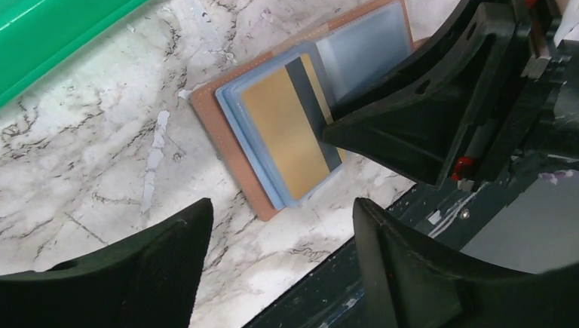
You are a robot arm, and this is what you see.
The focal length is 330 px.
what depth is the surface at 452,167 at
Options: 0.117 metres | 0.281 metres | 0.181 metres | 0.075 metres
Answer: 0.181 metres
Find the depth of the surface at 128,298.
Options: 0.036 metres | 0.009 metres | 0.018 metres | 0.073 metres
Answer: 0.073 metres
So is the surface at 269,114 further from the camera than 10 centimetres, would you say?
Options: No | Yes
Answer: Yes
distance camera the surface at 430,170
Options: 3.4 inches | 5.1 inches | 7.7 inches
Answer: 7.7 inches
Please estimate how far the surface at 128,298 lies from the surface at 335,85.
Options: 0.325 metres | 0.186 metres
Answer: 0.186 metres
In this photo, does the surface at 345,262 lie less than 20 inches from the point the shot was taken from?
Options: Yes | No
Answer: Yes
